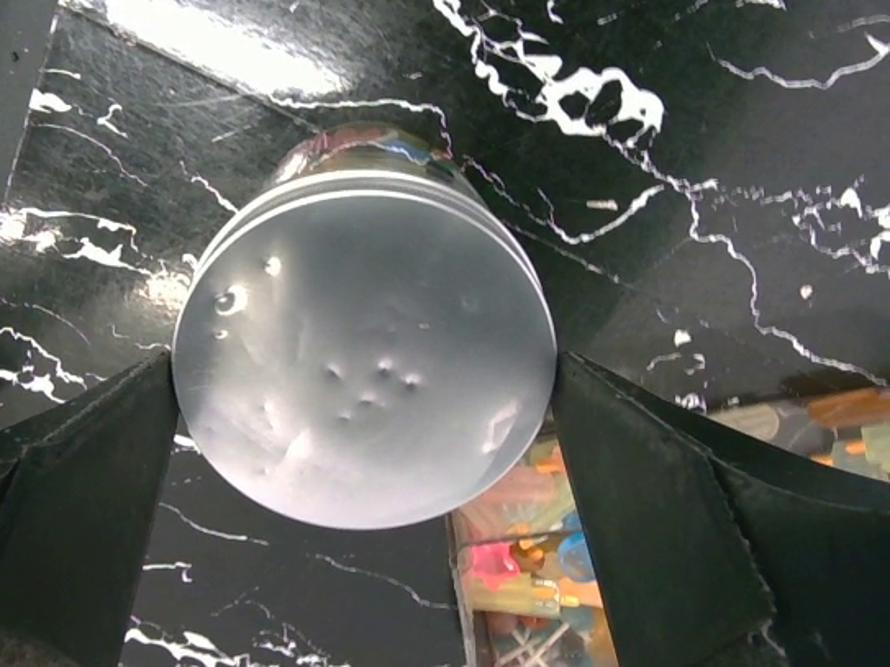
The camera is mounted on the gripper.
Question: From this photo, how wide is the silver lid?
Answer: Around 3.2 in.

